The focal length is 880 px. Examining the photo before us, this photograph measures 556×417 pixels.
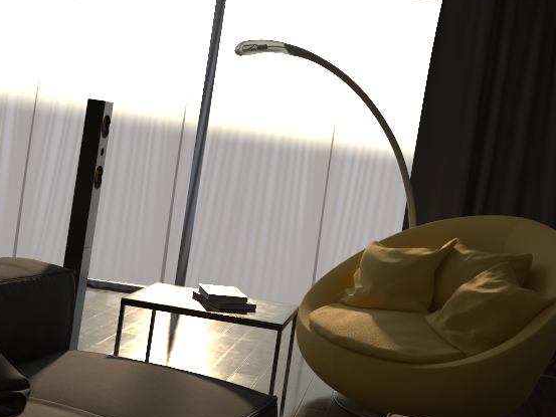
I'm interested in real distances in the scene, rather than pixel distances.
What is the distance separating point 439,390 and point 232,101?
10.8 feet

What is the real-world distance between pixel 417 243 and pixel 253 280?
1.80 metres

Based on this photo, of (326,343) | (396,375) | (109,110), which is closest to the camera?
(109,110)

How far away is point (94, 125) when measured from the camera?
3.47 m

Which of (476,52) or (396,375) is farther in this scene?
(476,52)

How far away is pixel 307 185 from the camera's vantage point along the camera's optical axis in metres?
6.47

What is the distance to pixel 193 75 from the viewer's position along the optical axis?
644 cm

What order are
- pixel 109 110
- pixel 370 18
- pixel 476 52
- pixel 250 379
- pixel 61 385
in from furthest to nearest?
pixel 370 18, pixel 476 52, pixel 250 379, pixel 109 110, pixel 61 385

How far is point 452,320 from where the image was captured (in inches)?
159

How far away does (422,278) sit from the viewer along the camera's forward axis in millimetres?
4486

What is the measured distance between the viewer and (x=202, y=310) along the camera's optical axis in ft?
10.6

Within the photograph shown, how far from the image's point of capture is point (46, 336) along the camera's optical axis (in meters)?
2.98

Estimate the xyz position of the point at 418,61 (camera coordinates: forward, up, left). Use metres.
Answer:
(6.34, 1.07, -1.03)

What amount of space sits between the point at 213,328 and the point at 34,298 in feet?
9.44

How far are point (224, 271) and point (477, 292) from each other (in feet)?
9.12

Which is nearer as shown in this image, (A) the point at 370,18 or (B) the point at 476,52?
(B) the point at 476,52

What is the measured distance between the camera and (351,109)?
643 centimetres

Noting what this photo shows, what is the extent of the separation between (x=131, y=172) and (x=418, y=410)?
11.0 ft

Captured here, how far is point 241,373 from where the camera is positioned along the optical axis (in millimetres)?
4692

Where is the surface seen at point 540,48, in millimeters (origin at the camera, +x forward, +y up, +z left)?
(5923, 1092, -1797)

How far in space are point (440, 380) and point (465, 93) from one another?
275 centimetres

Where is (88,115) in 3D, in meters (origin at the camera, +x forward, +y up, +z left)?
(3.47, 0.37, 0.74)

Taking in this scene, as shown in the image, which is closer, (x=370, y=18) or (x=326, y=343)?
(x=326, y=343)
